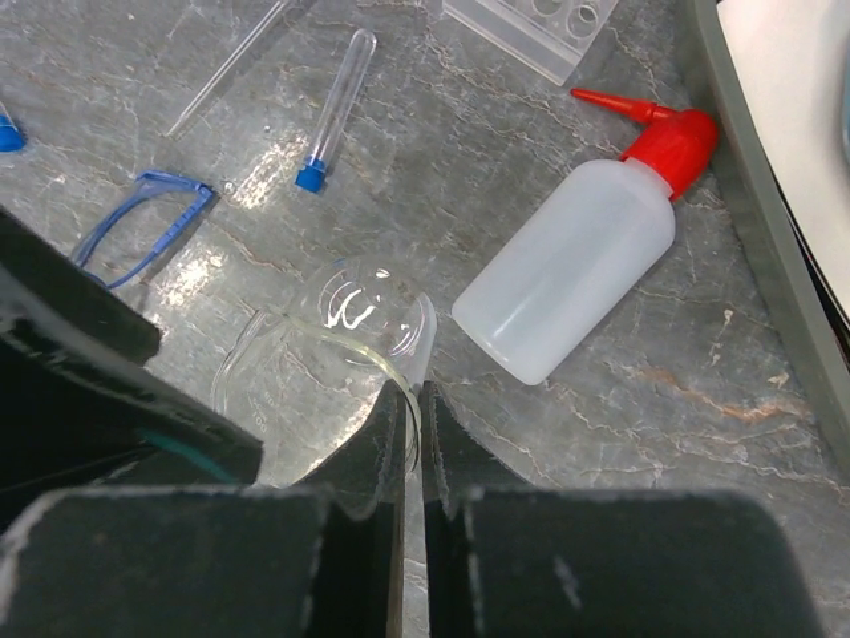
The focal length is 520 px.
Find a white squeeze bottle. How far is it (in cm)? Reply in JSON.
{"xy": [565, 273], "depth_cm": 23.7}
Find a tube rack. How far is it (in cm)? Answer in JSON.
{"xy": [531, 27], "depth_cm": 24.0}
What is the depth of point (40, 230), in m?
0.294
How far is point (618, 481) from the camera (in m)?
0.302
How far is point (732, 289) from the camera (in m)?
0.284
